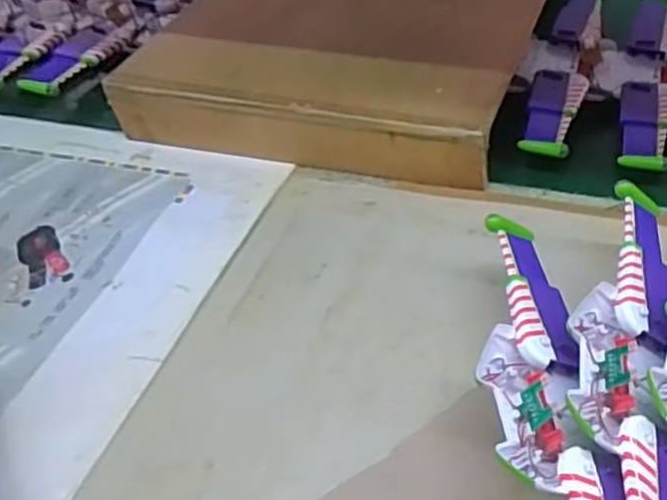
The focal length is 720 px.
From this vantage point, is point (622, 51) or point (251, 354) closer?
point (251, 354)

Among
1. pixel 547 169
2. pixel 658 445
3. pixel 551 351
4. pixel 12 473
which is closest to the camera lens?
pixel 658 445

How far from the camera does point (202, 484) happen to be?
1.535 feet

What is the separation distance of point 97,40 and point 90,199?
0.252 meters

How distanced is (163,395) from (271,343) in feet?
0.254

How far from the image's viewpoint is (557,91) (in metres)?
0.651

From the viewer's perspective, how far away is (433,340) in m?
0.507

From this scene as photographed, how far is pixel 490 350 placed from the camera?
0.412 meters

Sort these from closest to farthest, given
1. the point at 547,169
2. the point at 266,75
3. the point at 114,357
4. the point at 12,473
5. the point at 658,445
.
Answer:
1. the point at 658,445
2. the point at 12,473
3. the point at 114,357
4. the point at 547,169
5. the point at 266,75

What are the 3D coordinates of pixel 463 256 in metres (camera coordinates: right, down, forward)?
(0.104, 0.005, 0.560)

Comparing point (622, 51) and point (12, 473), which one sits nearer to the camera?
point (12, 473)

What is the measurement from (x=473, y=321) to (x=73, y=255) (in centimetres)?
33.7

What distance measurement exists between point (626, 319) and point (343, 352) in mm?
202

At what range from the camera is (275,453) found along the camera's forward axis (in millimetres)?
469

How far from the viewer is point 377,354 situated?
507 mm

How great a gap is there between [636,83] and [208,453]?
0.493 meters

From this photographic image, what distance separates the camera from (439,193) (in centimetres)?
61.6

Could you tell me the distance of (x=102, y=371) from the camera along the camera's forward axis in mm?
549

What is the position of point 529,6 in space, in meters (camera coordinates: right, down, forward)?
(0.200, -0.250, 0.710)

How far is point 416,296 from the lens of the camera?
0.541 m

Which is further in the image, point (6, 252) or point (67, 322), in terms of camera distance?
point (6, 252)

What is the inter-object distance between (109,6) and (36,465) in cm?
59.6

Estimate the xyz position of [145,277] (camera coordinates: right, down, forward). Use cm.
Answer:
(-14.0, 2.2, 61.1)
